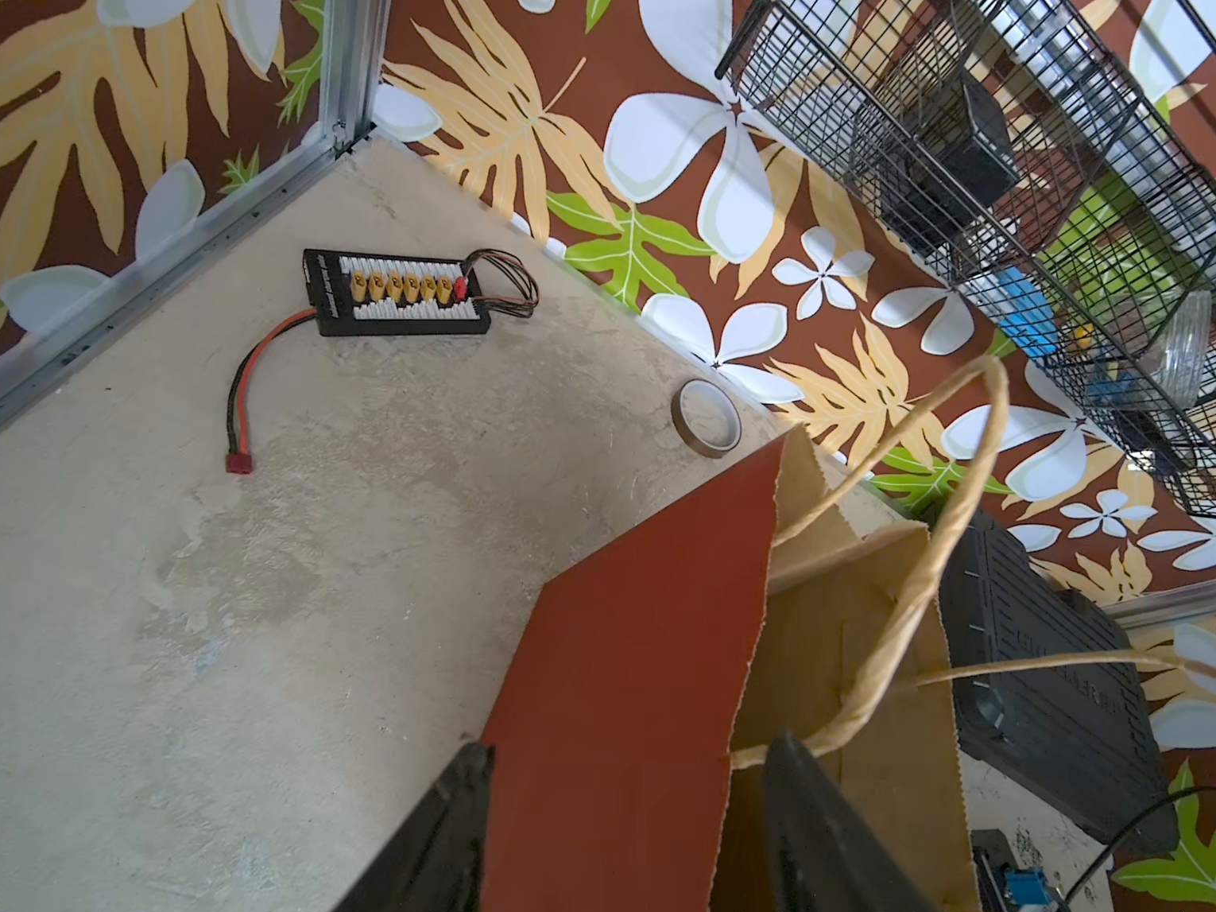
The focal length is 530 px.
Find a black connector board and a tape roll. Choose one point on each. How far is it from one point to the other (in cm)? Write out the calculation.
Black connector board: pixel (355, 283), depth ≈ 43.3 cm
Tape roll: pixel (700, 395), depth ≈ 61.6 cm
Gap across the image ≈ 30.7 cm
Depth gap = 61.6 − 43.3 = 18.3 cm
Straight-line distance = √(gap across the image² + depth gap²) = √(30.7² + 18.3²) = 35.7 cm
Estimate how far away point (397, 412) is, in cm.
42.6
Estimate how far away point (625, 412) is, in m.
0.55
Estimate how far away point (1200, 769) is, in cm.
68.1
